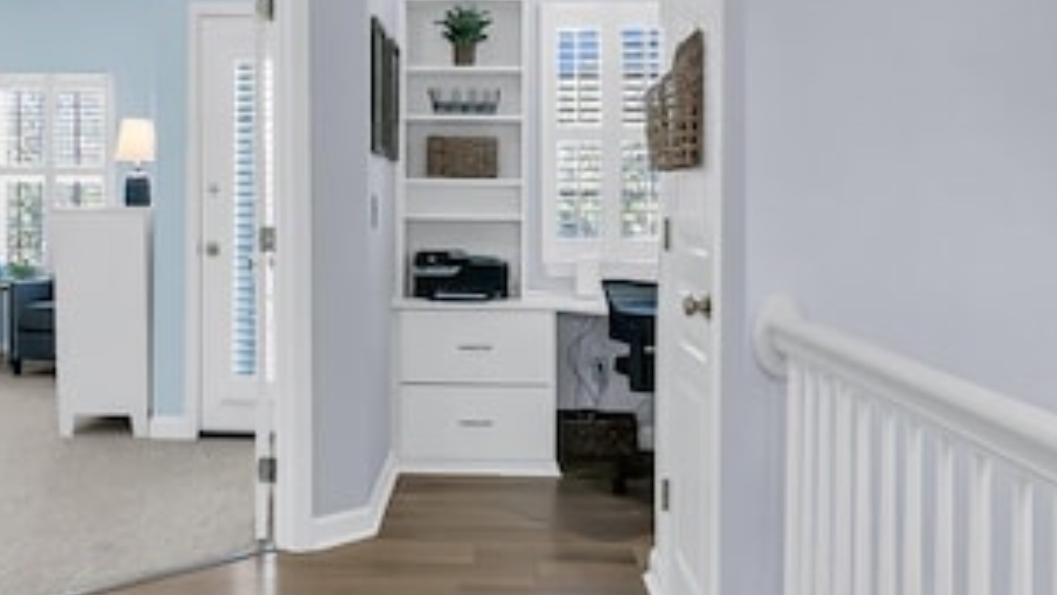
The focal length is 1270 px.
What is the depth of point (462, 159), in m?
5.551
